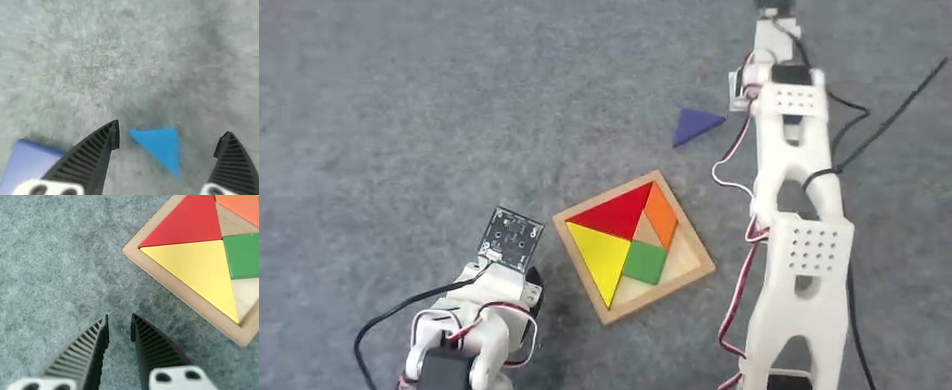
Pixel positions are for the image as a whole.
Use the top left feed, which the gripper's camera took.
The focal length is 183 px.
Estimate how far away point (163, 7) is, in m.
0.148
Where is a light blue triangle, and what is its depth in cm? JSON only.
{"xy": [160, 147], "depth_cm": 13.5}
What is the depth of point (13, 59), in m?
0.140
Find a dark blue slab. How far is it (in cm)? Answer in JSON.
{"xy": [25, 165], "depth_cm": 12.7}
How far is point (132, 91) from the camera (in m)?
0.142
